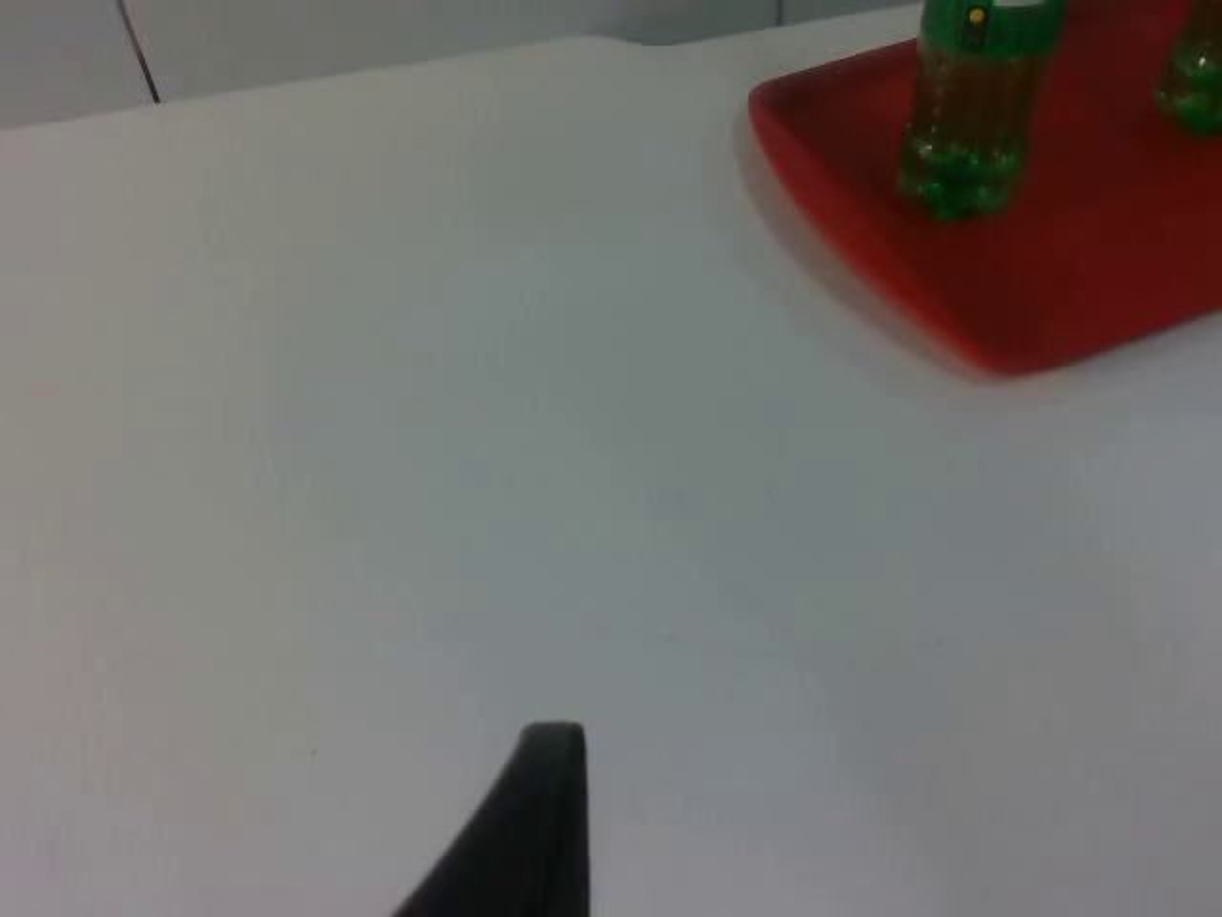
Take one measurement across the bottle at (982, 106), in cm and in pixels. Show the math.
Real span ≈ 5.5 cm
Endpoints: (915, 95), (1030, 114)
Span in pixels = √((1030 − 915)² + (114 − 95)²) = 117 px
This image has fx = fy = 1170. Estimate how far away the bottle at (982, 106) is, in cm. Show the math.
Distance = focal length × real span / span in pixels = 1170 × 5.5 / 117 = 55.0 cm
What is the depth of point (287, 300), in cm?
59.1
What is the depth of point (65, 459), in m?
0.52
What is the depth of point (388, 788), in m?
0.42
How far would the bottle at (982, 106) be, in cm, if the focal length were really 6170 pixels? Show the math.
Distance = focal length × real span / span in pixels = 6170 × 5.5 / 117 = 290.0 cm
